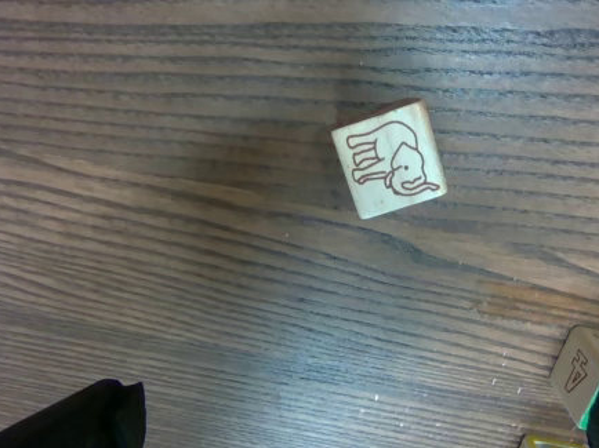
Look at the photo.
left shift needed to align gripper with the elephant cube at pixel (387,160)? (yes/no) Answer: No
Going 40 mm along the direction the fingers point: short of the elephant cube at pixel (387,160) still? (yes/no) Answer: Yes
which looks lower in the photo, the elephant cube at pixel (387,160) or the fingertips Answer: The fingertips
